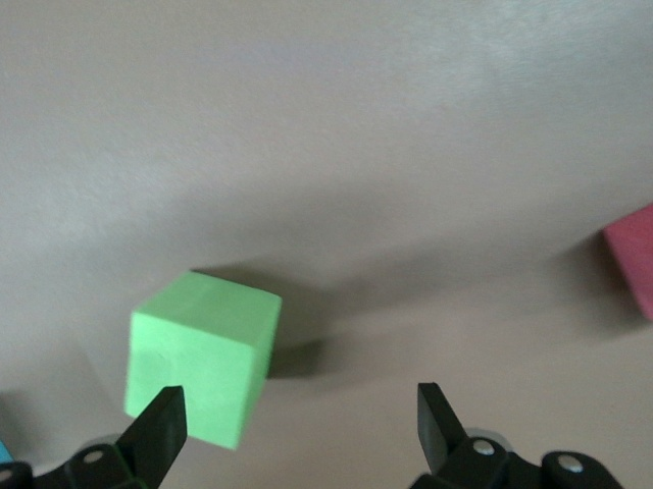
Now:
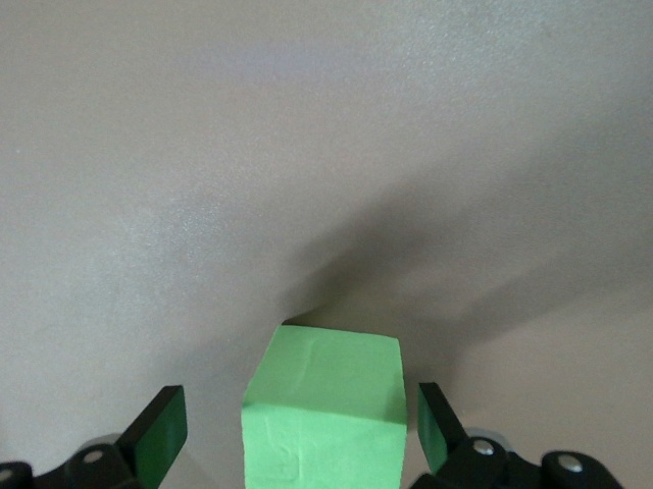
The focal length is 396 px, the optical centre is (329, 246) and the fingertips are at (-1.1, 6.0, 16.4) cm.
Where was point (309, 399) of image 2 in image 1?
[186, 321]
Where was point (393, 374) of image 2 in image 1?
[265, 318]
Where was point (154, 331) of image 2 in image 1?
[90, 257]
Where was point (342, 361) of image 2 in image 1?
[227, 302]
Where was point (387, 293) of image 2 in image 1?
[285, 264]
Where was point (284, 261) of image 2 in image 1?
[210, 225]
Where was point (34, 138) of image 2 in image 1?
[23, 66]
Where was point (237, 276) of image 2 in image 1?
[169, 228]
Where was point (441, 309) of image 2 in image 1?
[324, 283]
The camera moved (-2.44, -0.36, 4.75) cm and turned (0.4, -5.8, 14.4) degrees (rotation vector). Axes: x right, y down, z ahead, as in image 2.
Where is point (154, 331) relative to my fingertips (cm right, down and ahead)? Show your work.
In image 1: (90, 257)
Lens distortion: small, but the parallax is too slight for a reliable depth
Depth ≈ 20.8 cm
Right of the camera = (x - centre x) * depth / focal length = (154 - 329) * 20.8 / 396 = -9.2 cm
Down from the camera = (y - centre y) * depth / focal length = (331 - 246) * 20.8 / 396 = 4.5 cm
From the fingertips = (right, down, depth) - fingertips = (-9.2, 4.5, 20.8) - (-1.1, 6.0, 16.4) = (-8.1, -1.5, 4.4) cm
Between the fingers? no
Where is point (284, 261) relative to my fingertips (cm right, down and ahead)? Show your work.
In image 1: (210, 225)
Lens distortion: small
With the camera's turn undone = (210, 225) rotated by (-0.4, 5.8, -14.4) degrees = (251, 253)
Parallax in x = 251 - 284 = -33 px
Pixels from centre = 251 - 329 = -78 px
Depth = (focal length * move right - pixels from centre * move ahead) / parallax = (396 * (-2.44) - (-78) * 4.75) / (-33) = (-966.24 - (-370.5)) / (-33) = -595.74 / (-33) = 18.1 cm
Right of the camera = (x - centre x) * depth / focal length = (284 - 329) * 18.1 / 396 = -2.1 cm
Down from the camera = (y - centre y) * depth / focal length = (261 - 246) * 18.1 / 396 = 0.7 cm
From the fingertips = (right, down, depth) - fingertips = (-2.1, 0.7, 18.1) - (-1.1, 6.0, 16.4) = (-1.0, -5.3, 1.7) cm
Between the fingers? no
